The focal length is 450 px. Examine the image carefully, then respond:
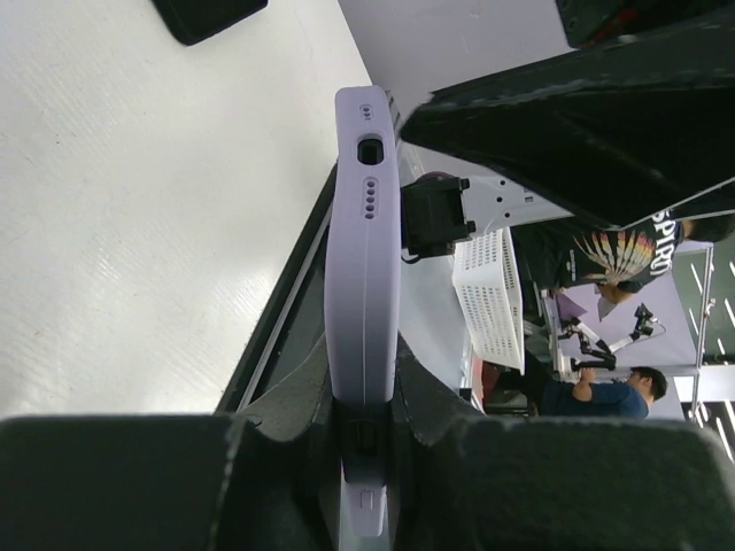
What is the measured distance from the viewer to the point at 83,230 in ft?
0.855

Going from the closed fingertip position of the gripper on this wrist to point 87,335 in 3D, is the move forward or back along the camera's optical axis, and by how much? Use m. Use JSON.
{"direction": "forward", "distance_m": 0.106}

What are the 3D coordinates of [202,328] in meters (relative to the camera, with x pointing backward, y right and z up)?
(-0.334, -0.124, -0.034)

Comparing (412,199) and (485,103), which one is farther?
(412,199)

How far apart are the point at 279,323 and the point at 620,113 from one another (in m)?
0.355

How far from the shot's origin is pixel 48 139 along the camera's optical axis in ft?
0.815

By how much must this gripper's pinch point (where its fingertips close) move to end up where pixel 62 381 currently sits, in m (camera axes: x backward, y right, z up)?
(-0.091, -0.164, -0.036)

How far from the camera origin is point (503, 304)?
2.836 feet

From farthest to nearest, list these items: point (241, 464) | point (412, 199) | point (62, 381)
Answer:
point (412, 199) → point (62, 381) → point (241, 464)

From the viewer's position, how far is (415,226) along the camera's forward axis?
0.493 metres

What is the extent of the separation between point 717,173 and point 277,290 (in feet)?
1.161

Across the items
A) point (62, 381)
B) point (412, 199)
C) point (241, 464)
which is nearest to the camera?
point (241, 464)

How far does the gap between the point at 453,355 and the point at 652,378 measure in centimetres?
270.1

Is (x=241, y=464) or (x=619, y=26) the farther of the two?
(x=619, y=26)

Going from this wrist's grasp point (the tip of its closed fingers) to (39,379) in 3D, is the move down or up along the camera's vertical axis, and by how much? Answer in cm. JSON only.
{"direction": "down", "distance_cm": 3.3}

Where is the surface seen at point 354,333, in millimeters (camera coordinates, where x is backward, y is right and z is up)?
(-76, -3, -9)

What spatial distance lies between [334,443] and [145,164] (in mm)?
281

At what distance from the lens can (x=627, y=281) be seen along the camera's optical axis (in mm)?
2069

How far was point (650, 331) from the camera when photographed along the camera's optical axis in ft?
11.330

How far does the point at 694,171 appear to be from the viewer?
0.388 ft

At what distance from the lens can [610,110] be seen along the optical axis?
10.4 centimetres

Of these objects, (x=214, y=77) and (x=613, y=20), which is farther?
(x=214, y=77)

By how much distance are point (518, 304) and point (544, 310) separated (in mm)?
2003

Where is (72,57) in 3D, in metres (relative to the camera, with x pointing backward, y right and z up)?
(-0.267, -0.178, 0.134)

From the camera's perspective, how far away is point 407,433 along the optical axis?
6.8 cm

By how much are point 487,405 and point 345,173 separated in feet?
10.728

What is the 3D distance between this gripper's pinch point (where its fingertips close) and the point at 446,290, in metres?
0.756
